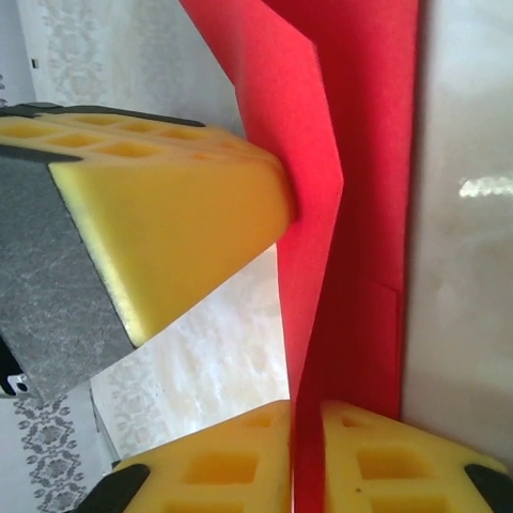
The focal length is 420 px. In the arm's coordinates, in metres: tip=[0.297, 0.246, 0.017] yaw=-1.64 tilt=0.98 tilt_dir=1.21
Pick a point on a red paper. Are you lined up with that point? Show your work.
Red paper: at (345, 88)
Where the gripper would land if lowered straight down: (310, 419)
Gap right in the image ≈ 0.010 m
Gap up in the image ≈ 0.068 m
Image right, in the arm's axes = (cos(yaw), sin(yaw)) = (cos(-1.64), sin(-1.64)) = (-0.069, -0.998)
Image up, in the arm's axes = (-sin(yaw), cos(yaw)) = (0.998, -0.069)
Move = gap right * image right + gap up * image up = 0.010 * (-0.069, -0.998) + 0.068 * (0.998, -0.069) = (0.067, -0.015) m
Target = tip + move = (0.297, 0.246) + (0.067, -0.015) = (0.364, 0.231) m
Distance to move = sqrt(0.067^2 + (-0.015)^2) = 0.069 m
Lined up (within 0.02 m)? 0.069 >= 0.02, so no
